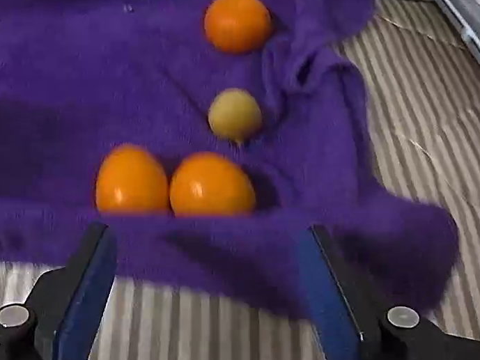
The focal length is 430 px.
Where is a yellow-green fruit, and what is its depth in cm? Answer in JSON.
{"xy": [235, 113], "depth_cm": 20.0}
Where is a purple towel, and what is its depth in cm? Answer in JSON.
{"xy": [61, 63], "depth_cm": 26.2}
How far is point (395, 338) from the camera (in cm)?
6.7
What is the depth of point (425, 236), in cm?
14.3
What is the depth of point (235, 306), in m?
0.162
